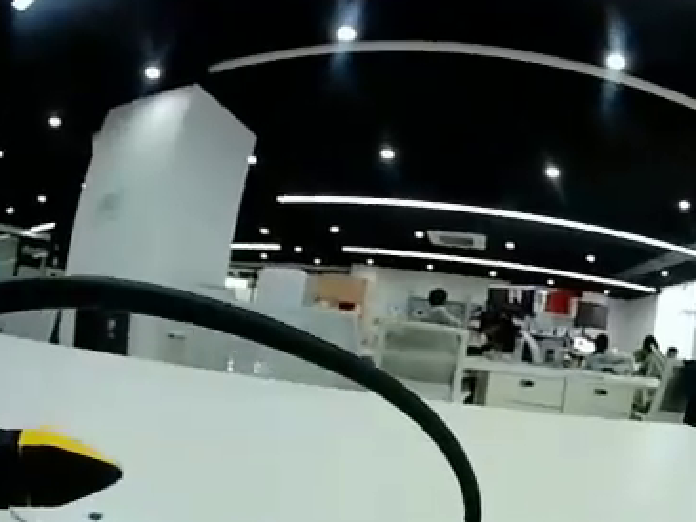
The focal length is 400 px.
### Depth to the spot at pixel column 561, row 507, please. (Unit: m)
0.231

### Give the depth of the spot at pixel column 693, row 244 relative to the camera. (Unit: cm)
399.7

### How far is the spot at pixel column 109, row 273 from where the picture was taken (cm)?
253.6

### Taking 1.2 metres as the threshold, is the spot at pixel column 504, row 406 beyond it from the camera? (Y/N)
Y

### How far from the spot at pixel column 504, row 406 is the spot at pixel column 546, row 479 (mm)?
1724

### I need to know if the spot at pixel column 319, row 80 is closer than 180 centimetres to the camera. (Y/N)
N

